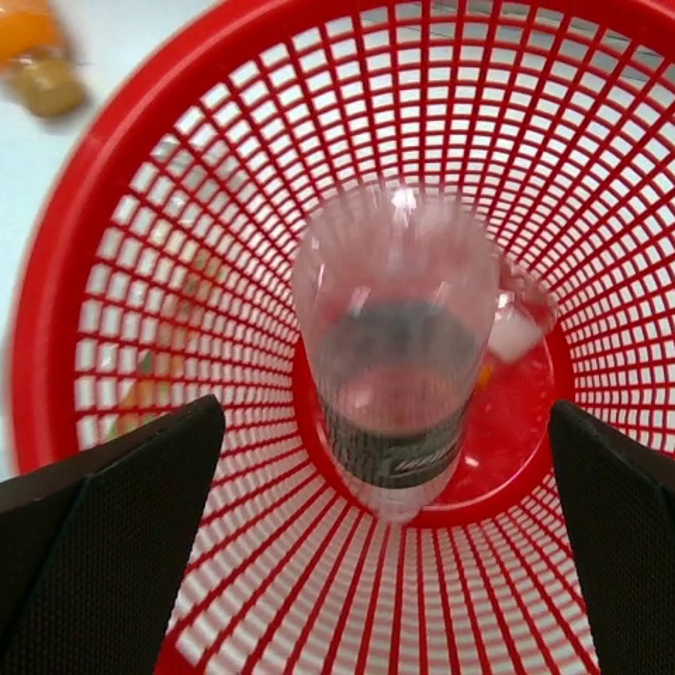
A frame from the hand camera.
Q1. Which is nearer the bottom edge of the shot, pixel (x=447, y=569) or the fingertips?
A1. pixel (x=447, y=569)

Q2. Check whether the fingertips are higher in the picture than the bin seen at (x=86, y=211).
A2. no

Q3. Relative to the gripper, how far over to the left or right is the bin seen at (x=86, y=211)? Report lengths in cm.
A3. left by 8.8 cm

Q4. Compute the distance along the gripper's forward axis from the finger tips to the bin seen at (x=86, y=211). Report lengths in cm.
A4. 4.9 cm

